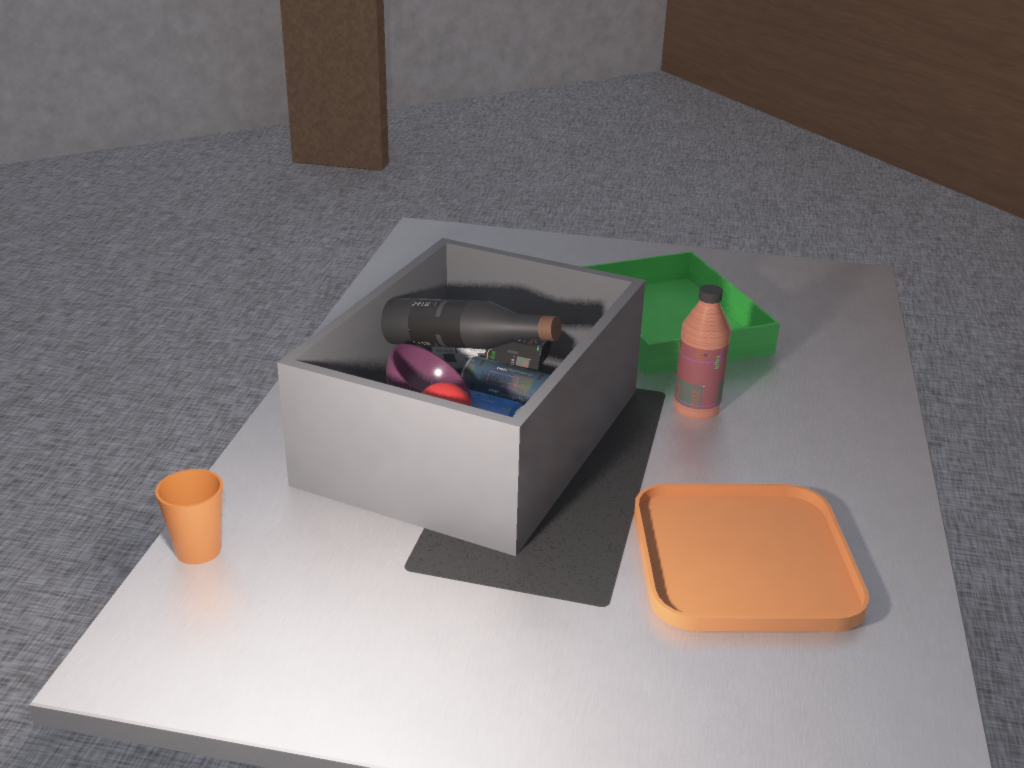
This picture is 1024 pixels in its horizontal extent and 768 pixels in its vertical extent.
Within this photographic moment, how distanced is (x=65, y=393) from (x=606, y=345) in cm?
188.1

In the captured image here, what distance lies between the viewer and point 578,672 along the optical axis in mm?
1120

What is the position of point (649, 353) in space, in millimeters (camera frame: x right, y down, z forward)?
(193, -43, 1609)

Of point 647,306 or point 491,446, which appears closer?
point 491,446

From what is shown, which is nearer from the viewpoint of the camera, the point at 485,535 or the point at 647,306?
the point at 485,535

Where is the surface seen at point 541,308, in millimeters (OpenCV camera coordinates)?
(41, -104, 1573)

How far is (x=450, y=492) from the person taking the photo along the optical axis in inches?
49.95

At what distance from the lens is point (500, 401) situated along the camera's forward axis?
4.657 ft

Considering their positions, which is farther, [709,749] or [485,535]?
[485,535]

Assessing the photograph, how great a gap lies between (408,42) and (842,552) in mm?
3974

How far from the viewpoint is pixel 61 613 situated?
2.151 meters

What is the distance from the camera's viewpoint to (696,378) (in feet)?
4.922

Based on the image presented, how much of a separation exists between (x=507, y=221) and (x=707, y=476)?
2.543 metres

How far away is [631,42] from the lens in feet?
17.671

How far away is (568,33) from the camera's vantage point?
5.190m

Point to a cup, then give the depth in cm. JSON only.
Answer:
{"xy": [195, 520], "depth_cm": 121.0}

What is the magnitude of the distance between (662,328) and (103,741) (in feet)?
3.727

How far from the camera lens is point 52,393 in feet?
9.294
